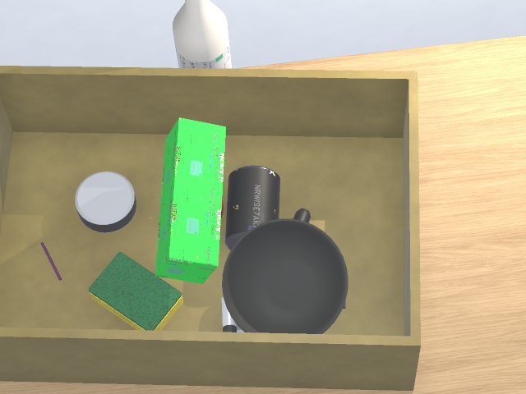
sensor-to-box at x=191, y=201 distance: 2.00 m.
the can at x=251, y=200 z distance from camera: 2.08 m.
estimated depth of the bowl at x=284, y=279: 2.02 m.
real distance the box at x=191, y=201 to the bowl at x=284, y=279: 0.16 m.
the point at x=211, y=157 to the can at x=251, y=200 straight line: 0.09 m.
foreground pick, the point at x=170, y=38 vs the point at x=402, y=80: The point at x=402, y=80.
